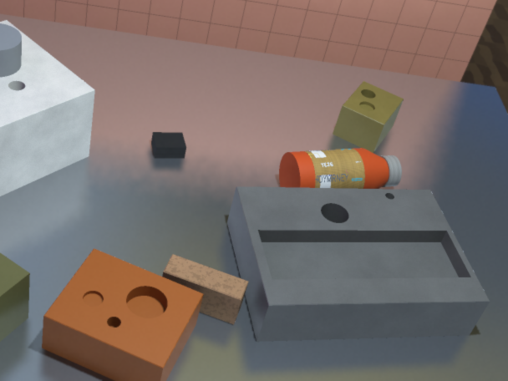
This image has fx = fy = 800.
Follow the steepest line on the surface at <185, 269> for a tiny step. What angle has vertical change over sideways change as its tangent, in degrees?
0
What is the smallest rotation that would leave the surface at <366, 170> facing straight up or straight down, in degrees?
43
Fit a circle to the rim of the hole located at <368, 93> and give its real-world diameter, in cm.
1.6
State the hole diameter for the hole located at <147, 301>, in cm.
3.0
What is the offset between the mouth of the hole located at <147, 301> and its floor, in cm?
1.1
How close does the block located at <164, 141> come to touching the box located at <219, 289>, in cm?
15.3
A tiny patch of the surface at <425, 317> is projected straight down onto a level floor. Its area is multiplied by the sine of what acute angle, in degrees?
0
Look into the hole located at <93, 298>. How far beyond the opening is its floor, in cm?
0.3
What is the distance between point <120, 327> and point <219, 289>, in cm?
8.9
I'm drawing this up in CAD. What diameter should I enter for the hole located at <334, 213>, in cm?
2.4
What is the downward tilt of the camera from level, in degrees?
40
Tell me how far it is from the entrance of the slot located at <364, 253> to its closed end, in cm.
1.4
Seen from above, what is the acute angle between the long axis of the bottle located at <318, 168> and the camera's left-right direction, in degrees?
19
